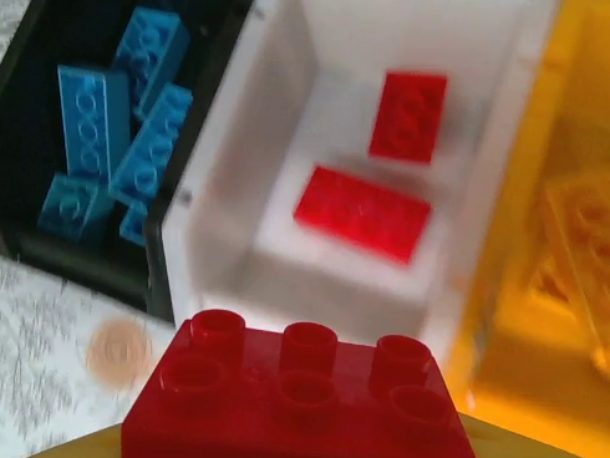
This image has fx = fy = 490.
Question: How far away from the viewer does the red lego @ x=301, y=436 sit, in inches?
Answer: 2.4

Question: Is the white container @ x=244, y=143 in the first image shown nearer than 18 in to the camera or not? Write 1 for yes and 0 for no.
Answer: 1

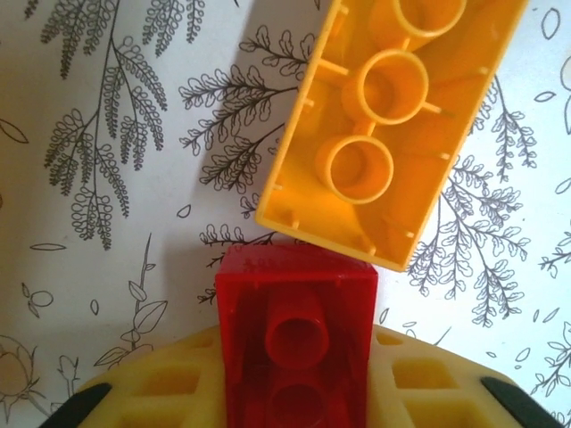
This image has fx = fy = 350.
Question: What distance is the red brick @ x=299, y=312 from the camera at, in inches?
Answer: 2.7

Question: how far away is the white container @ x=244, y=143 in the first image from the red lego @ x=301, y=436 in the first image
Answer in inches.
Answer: 7.1

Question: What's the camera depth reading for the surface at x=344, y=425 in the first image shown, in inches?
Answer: 2.5

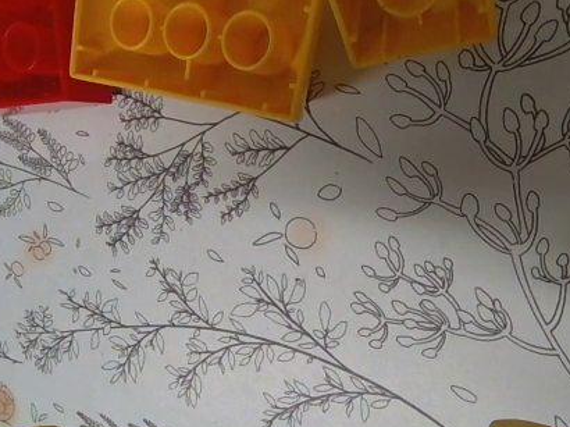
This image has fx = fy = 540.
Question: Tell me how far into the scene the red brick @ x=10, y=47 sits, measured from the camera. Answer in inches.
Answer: 5.9

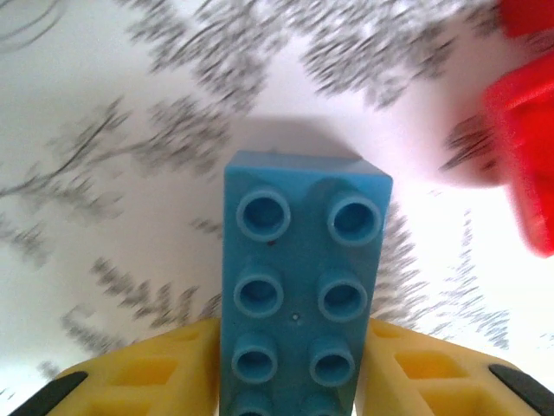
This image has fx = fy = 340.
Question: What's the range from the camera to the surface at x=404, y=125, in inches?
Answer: 3.1

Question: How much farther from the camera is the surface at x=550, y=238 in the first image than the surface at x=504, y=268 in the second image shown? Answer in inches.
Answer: 4.5

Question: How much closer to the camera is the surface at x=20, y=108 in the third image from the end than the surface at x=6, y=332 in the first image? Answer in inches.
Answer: 8.2

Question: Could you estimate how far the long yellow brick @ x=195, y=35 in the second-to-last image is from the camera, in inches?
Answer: 5.2

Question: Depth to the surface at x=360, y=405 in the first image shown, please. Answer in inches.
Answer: 2.7

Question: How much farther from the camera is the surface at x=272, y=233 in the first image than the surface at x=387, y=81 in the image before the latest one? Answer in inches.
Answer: 5.3

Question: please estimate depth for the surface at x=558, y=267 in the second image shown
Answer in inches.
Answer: 3.8

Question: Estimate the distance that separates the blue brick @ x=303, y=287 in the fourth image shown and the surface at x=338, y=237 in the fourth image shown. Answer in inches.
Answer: 0.6

